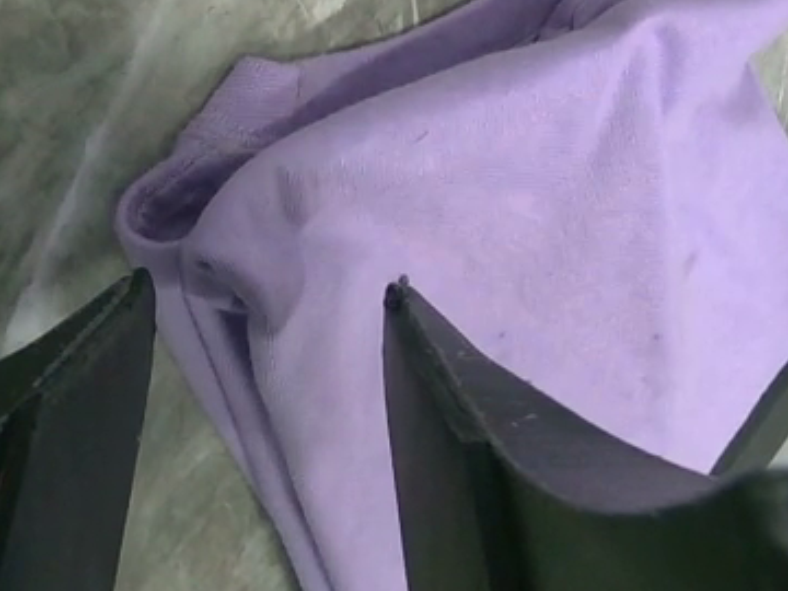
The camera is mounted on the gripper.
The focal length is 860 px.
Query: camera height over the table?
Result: 14.4 centimetres.
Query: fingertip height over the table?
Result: 3.7 centimetres.
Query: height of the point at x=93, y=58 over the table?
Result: 0.0 centimetres.
